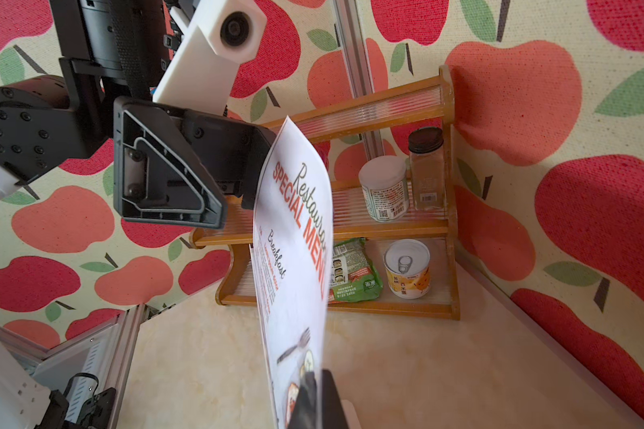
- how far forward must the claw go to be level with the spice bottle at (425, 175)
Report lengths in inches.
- around 11.9 inches
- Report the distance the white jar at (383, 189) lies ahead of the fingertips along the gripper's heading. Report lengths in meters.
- around 0.304 meters
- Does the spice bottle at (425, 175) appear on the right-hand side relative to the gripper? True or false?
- true
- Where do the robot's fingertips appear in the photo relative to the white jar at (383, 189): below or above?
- below
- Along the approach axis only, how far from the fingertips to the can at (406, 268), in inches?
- around 12.3 inches
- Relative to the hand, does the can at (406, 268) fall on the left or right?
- right
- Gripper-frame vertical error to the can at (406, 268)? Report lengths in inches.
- down 6.2 inches
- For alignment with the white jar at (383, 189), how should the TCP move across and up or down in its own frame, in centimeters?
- right 9.5 centimeters; down 2.9 centimeters
